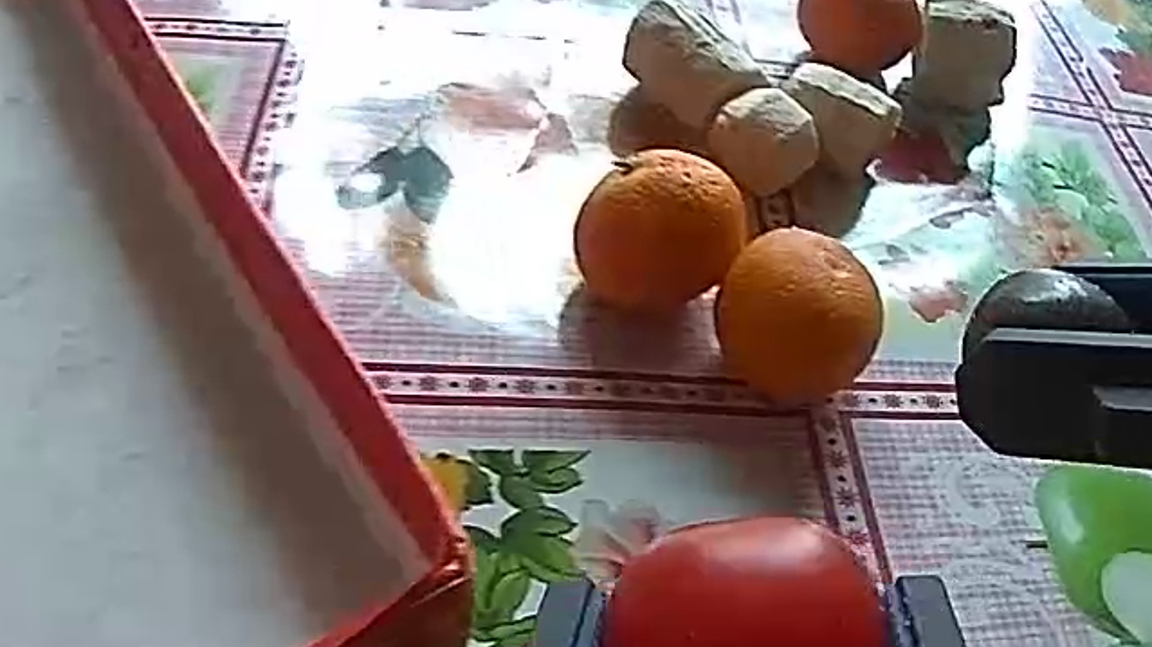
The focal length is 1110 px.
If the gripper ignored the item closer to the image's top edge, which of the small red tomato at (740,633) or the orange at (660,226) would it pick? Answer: the small red tomato
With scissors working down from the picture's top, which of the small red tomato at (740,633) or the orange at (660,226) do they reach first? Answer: the orange
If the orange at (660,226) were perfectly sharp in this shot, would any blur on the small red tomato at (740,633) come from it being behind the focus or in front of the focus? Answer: in front of the focus
